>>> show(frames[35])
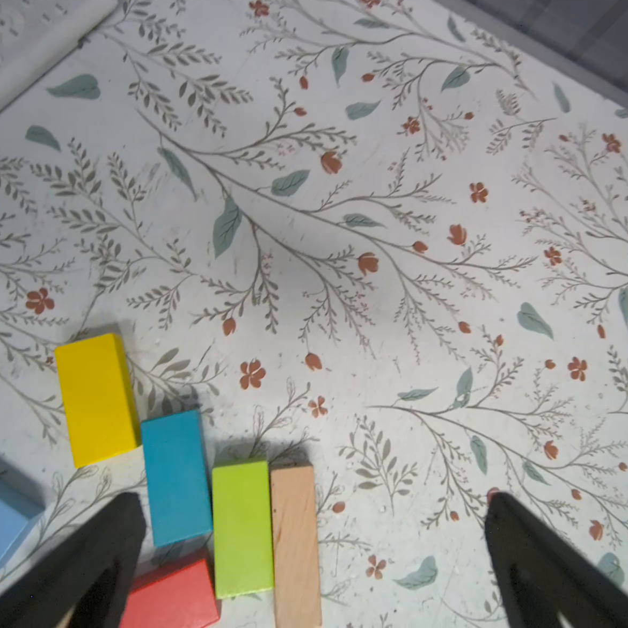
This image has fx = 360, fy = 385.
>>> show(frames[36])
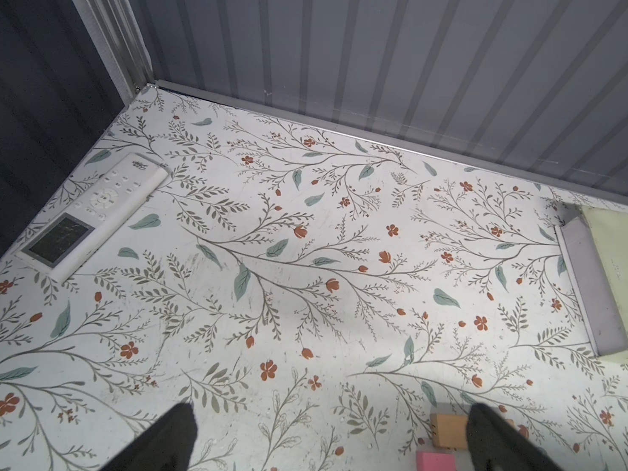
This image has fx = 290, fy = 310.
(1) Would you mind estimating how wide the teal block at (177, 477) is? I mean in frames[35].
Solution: 31 mm
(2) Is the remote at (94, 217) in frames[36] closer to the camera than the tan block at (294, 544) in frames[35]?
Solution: no
